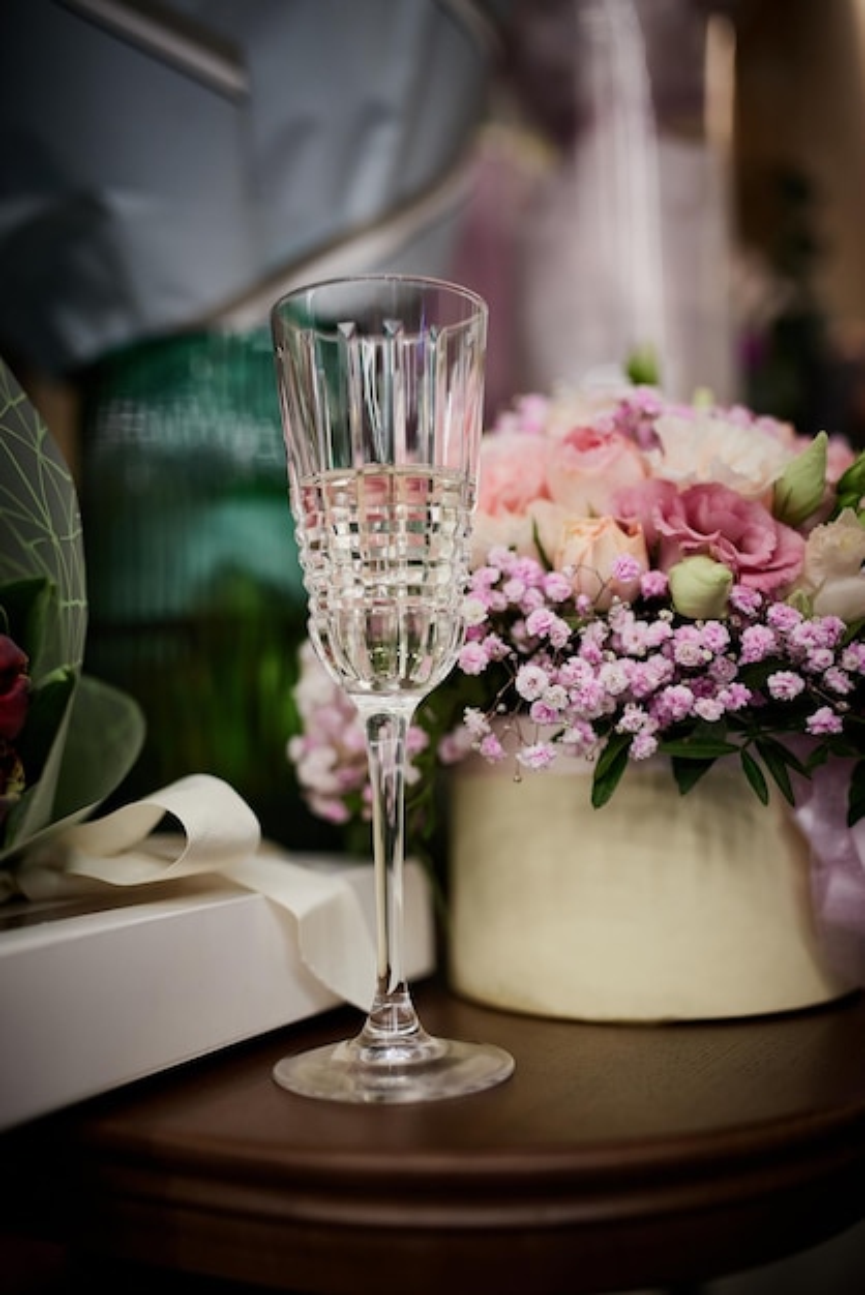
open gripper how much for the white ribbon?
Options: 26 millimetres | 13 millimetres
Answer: 26 millimetres
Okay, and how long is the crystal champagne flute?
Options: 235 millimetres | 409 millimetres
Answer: 235 millimetres
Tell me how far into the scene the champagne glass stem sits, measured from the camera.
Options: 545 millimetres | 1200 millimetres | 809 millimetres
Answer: 545 millimetres
